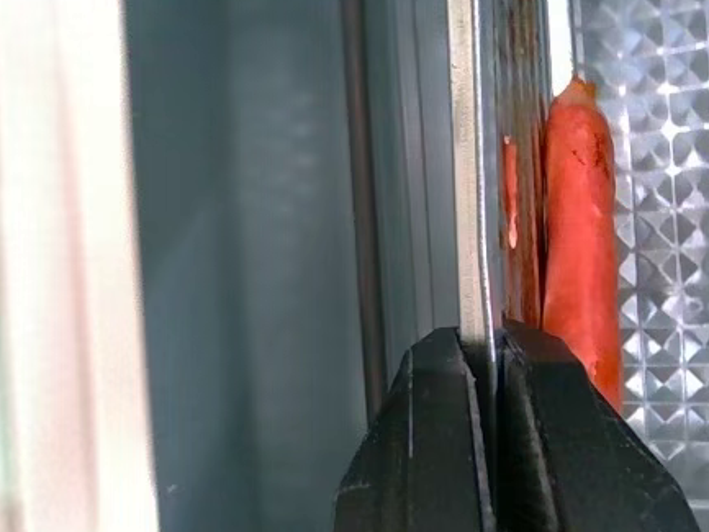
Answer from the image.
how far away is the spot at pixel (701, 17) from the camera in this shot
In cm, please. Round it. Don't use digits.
Twenty-six centimetres

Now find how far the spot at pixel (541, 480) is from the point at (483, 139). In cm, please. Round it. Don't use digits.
Four centimetres

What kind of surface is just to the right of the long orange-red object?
A shiny, silvery surface with a raised pattern

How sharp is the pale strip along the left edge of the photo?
The pale strip is bright and blurry, without clear detail.

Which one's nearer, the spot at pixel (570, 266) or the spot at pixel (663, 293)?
The spot at pixel (570, 266)

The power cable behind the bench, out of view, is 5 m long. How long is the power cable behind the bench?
5 m

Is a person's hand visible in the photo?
No

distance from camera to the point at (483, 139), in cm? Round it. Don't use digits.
Eight centimetres

